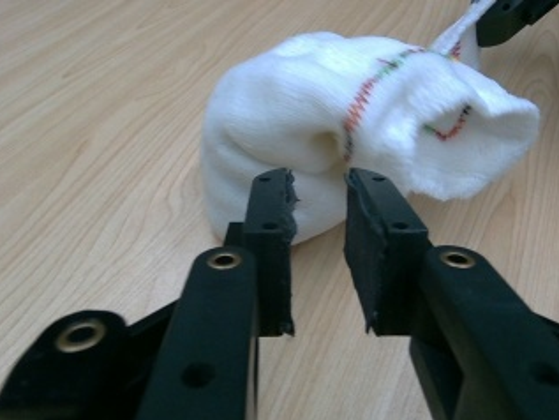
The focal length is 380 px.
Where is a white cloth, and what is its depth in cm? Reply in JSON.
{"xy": [371, 103], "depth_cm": 10.7}
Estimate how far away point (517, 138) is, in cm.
14.3
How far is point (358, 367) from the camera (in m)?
0.154
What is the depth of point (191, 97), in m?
0.256
